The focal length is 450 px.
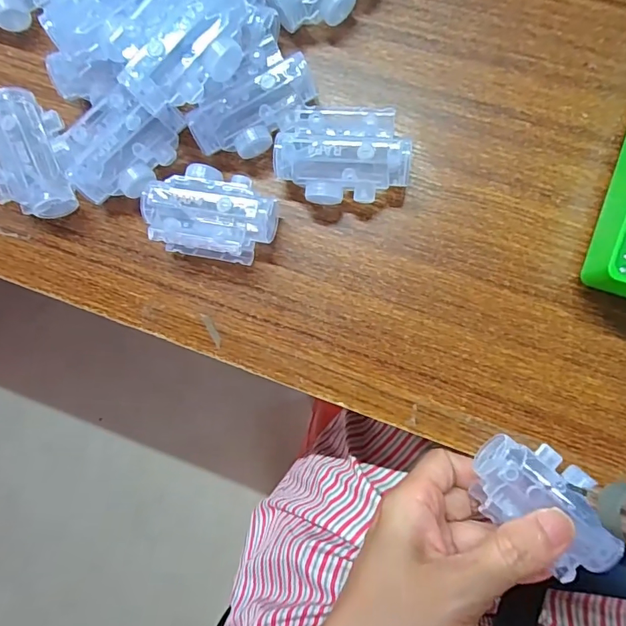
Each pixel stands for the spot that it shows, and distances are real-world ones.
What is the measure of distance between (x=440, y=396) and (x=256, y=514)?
0.776 ft

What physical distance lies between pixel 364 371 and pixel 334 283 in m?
0.05

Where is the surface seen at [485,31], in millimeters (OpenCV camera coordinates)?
(94, -153, 247)

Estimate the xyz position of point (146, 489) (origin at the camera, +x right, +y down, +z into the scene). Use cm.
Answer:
(-36.1, 38.5, 98.7)

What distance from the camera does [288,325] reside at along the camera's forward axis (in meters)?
0.25

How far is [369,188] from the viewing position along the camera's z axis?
9.28 inches

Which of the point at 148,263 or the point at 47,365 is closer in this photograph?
the point at 148,263

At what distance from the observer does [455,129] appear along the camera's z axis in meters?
0.25

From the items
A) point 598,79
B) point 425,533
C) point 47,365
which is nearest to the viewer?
point 425,533

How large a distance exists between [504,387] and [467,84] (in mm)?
165

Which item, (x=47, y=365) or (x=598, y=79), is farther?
(x=47, y=365)

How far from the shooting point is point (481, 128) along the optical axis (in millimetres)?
245

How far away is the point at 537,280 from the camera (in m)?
0.24

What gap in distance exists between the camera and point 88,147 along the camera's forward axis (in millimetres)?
244

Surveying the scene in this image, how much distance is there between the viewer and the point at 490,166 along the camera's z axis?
244 mm

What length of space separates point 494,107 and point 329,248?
0.382 ft

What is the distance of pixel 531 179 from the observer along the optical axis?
0.793ft

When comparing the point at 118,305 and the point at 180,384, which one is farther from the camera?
the point at 180,384

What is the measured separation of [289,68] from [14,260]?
0.637 feet

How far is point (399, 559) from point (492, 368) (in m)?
0.10

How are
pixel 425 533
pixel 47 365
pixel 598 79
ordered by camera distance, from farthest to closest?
1. pixel 47 365
2. pixel 598 79
3. pixel 425 533

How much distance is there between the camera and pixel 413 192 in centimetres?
24.9

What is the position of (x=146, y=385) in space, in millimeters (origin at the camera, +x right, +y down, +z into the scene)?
(-366, 160, 997)
